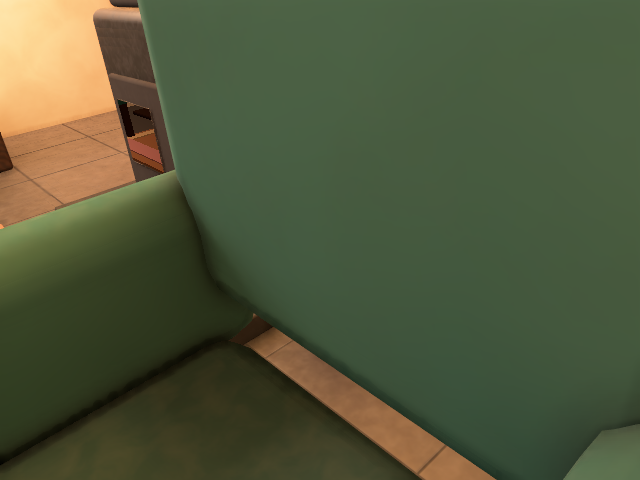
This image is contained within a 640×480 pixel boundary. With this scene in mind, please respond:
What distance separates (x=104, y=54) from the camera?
2078 millimetres

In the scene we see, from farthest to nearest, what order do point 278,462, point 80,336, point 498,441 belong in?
point 80,336, point 278,462, point 498,441

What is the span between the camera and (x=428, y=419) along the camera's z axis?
1.734 feet

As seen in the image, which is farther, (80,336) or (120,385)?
(120,385)

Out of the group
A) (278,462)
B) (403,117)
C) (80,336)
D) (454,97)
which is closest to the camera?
(454,97)

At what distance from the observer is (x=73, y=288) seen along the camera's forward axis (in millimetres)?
659

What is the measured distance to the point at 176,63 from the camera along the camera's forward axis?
24.56 inches

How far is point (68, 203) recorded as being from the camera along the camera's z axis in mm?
2649

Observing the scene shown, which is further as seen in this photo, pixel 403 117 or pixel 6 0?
pixel 6 0

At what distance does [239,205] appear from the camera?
0.643 m

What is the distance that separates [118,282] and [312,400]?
30.8 cm

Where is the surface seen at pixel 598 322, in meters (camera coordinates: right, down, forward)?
(0.182, 0.054, 0.343)

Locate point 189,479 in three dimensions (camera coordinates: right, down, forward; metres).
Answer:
(-0.152, 0.279, 0.611)

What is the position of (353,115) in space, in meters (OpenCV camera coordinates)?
(0.028, -0.104, 0.437)

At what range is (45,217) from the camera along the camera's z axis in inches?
26.83

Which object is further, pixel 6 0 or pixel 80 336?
pixel 6 0

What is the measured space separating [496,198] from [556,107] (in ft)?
0.249

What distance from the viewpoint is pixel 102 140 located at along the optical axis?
388.0cm

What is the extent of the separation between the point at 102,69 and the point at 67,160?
1333 millimetres

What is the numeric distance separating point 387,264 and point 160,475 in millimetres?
384

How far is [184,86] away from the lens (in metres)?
0.631

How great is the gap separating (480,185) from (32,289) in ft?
1.762

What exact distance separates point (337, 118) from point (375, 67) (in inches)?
2.57
